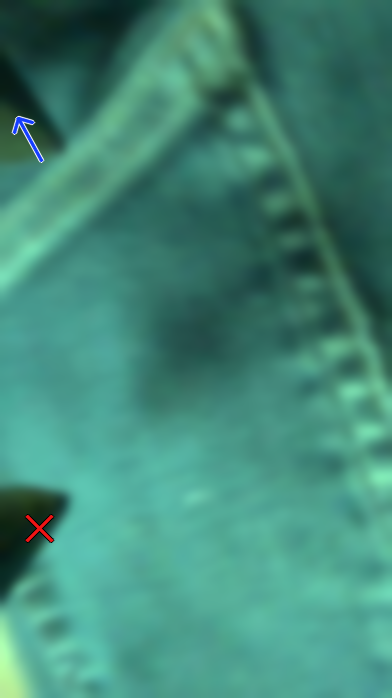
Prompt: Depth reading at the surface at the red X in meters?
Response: 0.081 meters

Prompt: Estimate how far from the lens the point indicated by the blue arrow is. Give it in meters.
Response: 0.075 meters

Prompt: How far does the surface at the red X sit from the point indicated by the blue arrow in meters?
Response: 0.065 meters

